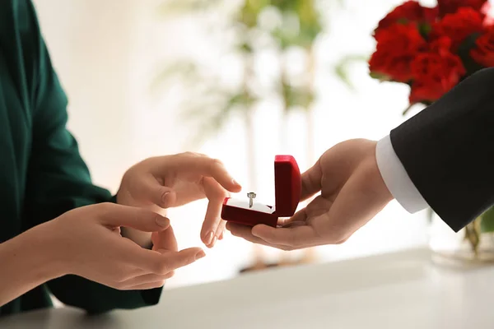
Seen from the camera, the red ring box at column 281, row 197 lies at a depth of 79.3 centimetres.
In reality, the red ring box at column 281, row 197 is 5.4 centimetres wide.
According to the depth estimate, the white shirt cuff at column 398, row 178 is 74.4 centimetres from the camera.
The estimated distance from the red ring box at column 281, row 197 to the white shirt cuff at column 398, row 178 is 11.1 centimetres.
